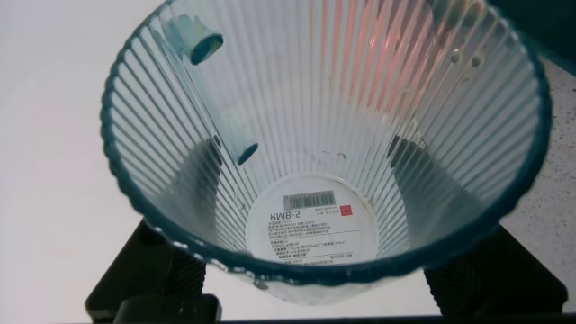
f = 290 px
What's the depth to point (24, 243)? Answer in a sentence.
The camera depth at point (24, 243) is 12.5 inches.

Point (565, 175) further away than point (19, 26)? (Y/N)
N

Compute the depth of point (53, 291) in camera coordinates. Answer in a sentence.
From the viewpoint of this photo, point (53, 291) is 12.8 inches away.

